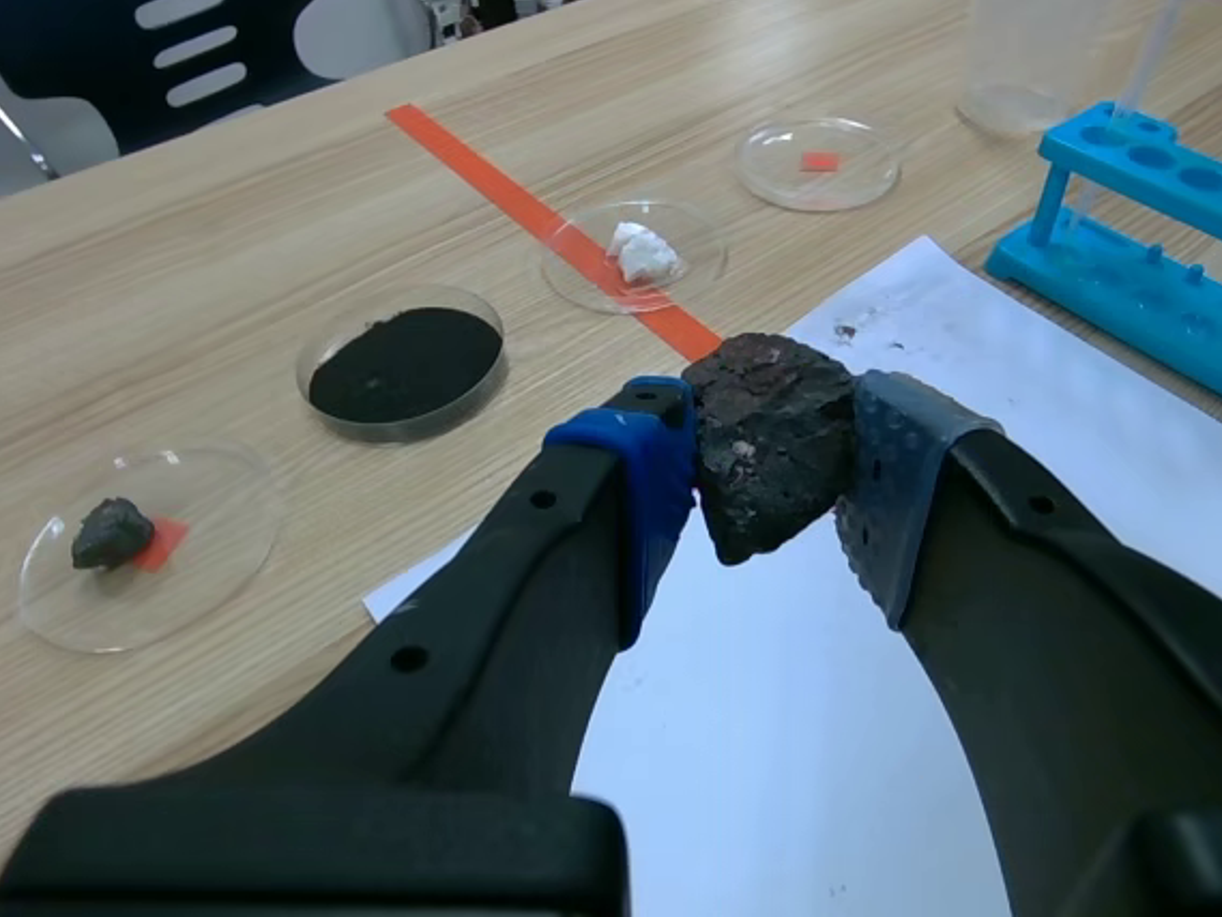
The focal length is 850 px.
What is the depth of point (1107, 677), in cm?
8.0
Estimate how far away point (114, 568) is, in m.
0.303
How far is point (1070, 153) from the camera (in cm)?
34.4
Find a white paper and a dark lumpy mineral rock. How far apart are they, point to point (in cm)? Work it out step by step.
White paper: at (772, 746), depth ≈ 25.4 cm
Dark lumpy mineral rock: at (776, 400), depth ≈ 13.2 cm
Offset across the image ≈ 10.2 cm
Depth offset = 25.4 - 13.2 = 12.2 cm
Total distance = sqrt(offset across the image^2 + depth offset^2) = sqrt(10.2^2 + 12.2^2) = 15.9 cm
